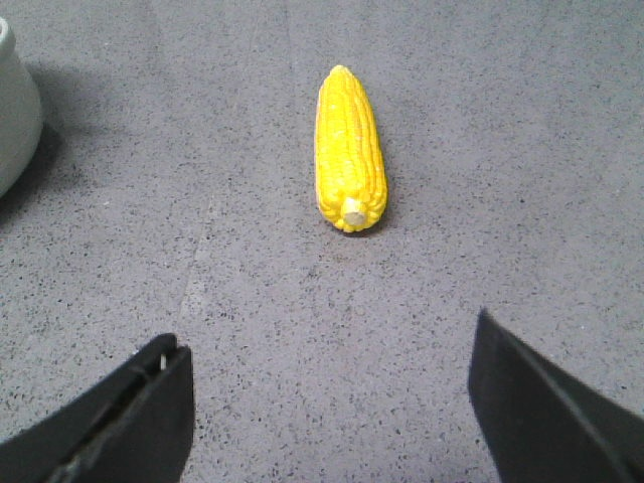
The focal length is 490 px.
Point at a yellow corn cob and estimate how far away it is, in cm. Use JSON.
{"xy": [349, 168], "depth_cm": 33.7}
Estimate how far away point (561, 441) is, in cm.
7.6
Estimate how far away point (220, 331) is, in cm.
31.2
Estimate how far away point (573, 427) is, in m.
0.073
